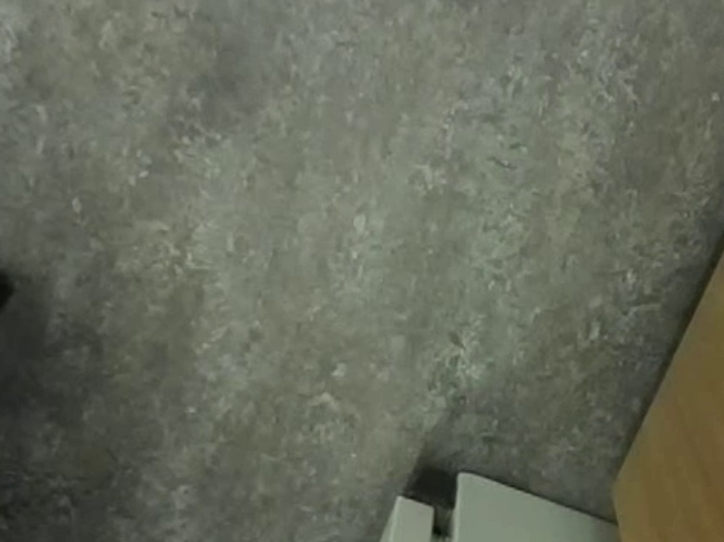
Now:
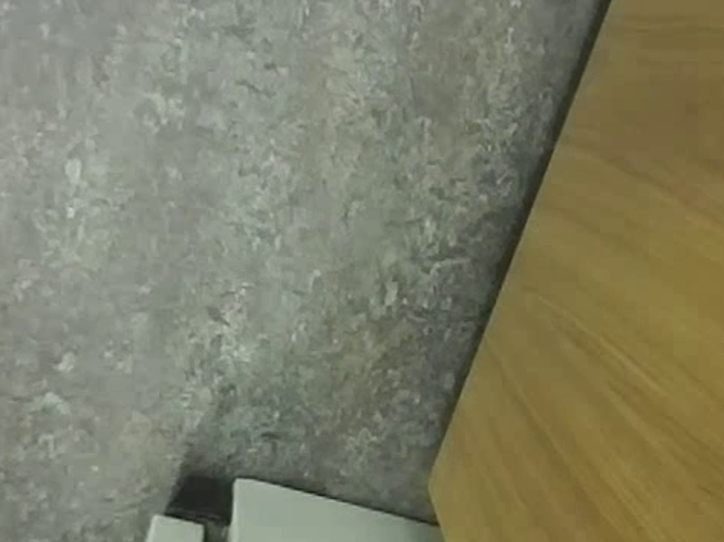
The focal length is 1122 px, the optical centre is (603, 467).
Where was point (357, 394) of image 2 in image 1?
[561, 410]
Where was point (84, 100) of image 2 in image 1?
[373, 169]
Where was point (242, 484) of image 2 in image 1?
[464, 476]
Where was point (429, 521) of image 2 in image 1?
[609, 519]
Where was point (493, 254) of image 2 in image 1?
[681, 303]
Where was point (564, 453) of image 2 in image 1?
[715, 476]
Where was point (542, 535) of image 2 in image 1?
[692, 538]
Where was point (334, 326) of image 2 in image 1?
[547, 354]
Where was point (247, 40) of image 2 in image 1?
[498, 126]
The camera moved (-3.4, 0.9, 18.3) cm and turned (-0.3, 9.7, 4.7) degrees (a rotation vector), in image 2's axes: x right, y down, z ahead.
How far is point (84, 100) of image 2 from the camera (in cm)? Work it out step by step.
Same point in image 1: (373, 169)
Lens distortion: small
With the camera's turn undone = (373, 169) rotated by (0.3, -9.7, -4.7) degrees = (140, 176)
Disparity in y = 176 − 100 = 76 px
Pixels from centre = 176 − 467 = -291 px
Depth = (focal length × move down − pixels from centre × move ahead) / disparity = (1122 × 0.9 − (-291) × 18.3) / 76 = (1009.8 − (-5325.3)) / 76 = 6335.1 / 76 = 83.4 cm
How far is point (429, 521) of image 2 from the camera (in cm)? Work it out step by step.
Same point in image 1: (609, 519)
Lens distortion: small
With the camera's turn undone = (609, 519) rotated by (0.3, -9.7, -4.7) degrees = (422, 521)
Disparity in x = 422 − 429 = -7 px, too small to triangulate
Estimated depth ≈ 103.3 cm
